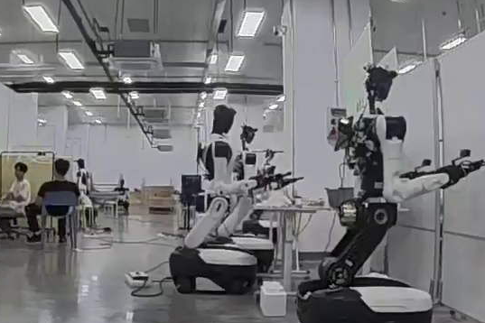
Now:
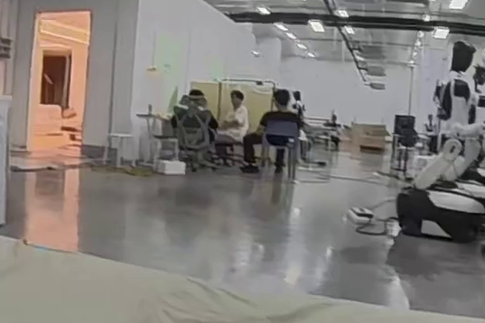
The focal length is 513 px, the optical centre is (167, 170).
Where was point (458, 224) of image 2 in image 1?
[231, 277]
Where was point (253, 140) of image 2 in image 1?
[34, 211]
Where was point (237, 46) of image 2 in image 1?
[21, 116]
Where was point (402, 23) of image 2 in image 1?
[184, 86]
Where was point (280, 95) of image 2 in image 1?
[60, 164]
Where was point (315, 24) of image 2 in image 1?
[97, 92]
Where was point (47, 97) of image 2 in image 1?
out of view
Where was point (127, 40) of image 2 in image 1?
out of view
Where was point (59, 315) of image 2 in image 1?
out of view
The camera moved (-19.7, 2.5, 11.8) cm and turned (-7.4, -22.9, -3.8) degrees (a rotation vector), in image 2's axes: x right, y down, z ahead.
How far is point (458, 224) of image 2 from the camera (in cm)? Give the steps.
Match in image 1: (231, 277)
Lens distortion: too large to triangulate
Depth by eye ~ 362.1 cm
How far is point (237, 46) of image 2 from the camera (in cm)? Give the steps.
Match in image 1: (21, 116)
Lens distortion: small
With the camera's turn undone = (21, 116) rotated by (7.4, 22.9, 3.8) degrees = (235, 47)
Parallax in x = 235 - 237 = -2 px, too small to triangulate
Depth by eye ~ 823.0 cm
